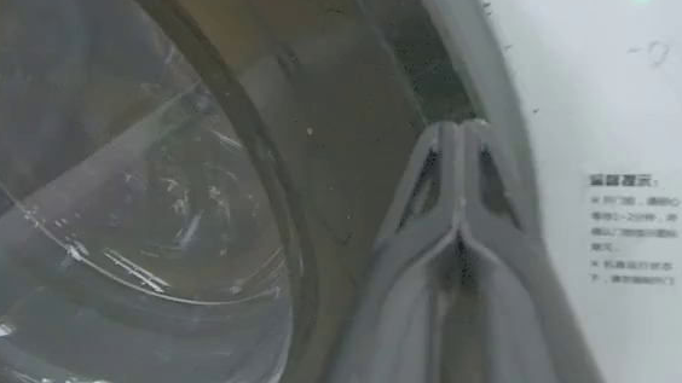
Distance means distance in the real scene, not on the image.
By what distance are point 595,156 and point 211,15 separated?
0.131 metres

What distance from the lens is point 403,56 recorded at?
0.157 meters

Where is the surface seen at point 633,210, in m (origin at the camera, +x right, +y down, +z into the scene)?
(0.098, 0.007, 0.190)

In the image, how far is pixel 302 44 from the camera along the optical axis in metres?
0.174

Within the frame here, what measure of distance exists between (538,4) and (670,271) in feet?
0.348

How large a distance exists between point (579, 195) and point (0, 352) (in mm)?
351

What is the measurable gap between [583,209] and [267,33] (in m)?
0.119

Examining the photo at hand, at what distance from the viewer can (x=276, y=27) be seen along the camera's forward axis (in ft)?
0.578

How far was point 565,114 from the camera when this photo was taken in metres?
0.181

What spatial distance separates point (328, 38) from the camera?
0.167 meters

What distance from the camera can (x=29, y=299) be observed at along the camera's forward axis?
0.379 m

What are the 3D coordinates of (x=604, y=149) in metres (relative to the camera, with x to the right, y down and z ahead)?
(0.084, -0.013, 0.182)

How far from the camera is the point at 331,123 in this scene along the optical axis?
0.185 meters

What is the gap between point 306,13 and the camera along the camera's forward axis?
166 millimetres

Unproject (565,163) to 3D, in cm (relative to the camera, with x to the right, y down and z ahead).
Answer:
(7.4, -0.9, 18.9)

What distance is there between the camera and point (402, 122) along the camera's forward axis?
0.552ft

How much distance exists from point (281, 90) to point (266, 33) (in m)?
0.019
